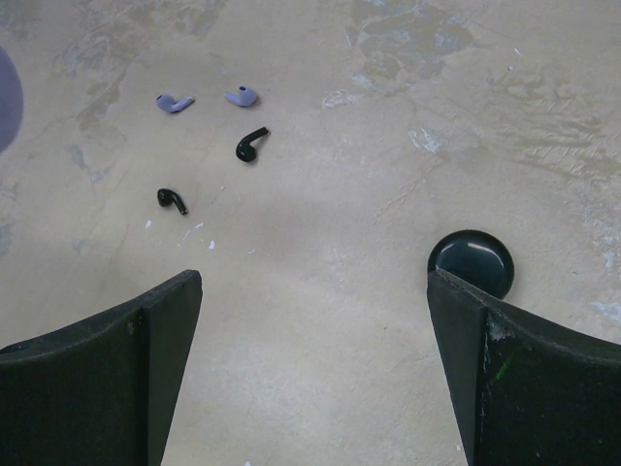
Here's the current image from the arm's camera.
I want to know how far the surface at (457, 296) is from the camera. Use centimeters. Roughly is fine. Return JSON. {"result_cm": 12}
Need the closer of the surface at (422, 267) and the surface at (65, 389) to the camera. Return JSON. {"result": "surface at (65, 389)"}
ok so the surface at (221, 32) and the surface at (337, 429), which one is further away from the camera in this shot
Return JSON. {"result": "surface at (221, 32)"}
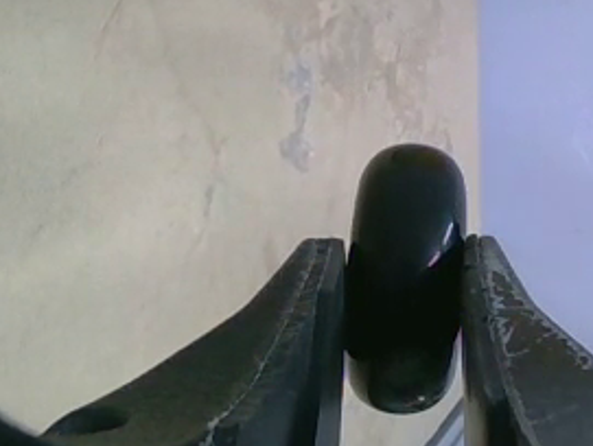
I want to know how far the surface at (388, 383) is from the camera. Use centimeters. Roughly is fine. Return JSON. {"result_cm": 15}
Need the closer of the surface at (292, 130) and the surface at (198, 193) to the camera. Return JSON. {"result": "surface at (198, 193)"}
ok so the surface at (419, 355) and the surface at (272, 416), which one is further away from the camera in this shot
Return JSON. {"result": "surface at (419, 355)"}
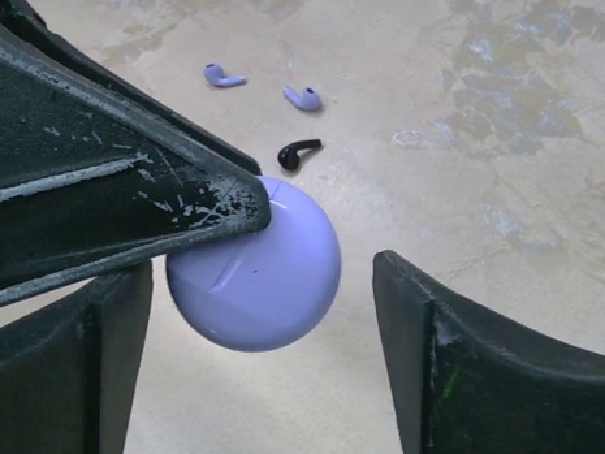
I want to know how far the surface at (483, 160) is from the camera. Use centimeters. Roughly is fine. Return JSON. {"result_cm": 33}
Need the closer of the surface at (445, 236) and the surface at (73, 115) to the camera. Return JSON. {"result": "surface at (73, 115)"}
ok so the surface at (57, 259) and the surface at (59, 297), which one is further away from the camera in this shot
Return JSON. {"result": "surface at (59, 297)"}
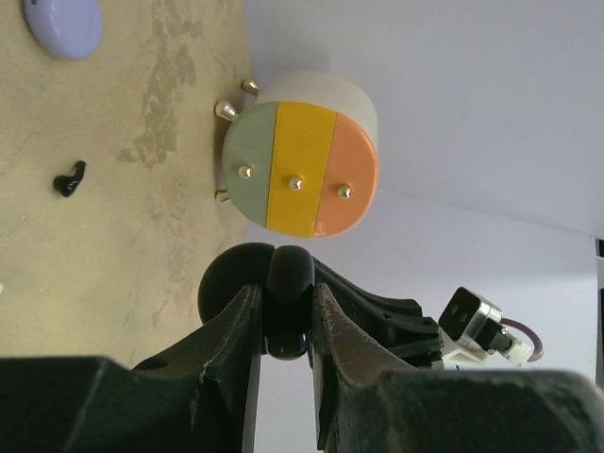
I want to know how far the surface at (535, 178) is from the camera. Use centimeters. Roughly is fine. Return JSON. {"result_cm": 81}
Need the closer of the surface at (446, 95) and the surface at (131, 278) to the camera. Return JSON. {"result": "surface at (131, 278)"}
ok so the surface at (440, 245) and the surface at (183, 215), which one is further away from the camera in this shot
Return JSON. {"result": "surface at (440, 245)"}
